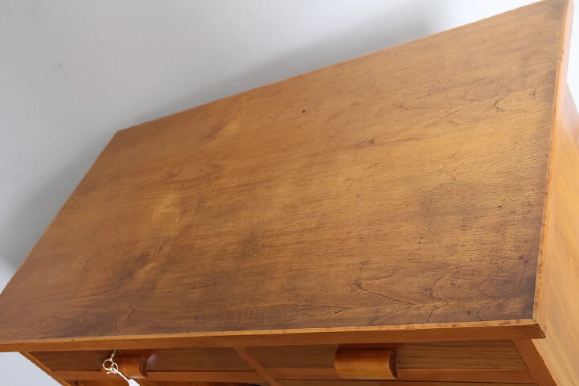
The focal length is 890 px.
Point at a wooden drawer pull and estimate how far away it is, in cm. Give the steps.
Position in the image: (365, 363)
Edges: (333, 362), (395, 365)
Size in the image = √((395 − 333)² + (365 − 362)²) = 62 px
Actual size ≈ 8.2 cm
Depth = focal length × actual size ÷ size in the image = 890 × 8.2 ÷ 62 = 117.7 cm
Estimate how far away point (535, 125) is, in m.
1.200
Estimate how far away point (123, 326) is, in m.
1.363
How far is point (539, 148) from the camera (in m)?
1.169
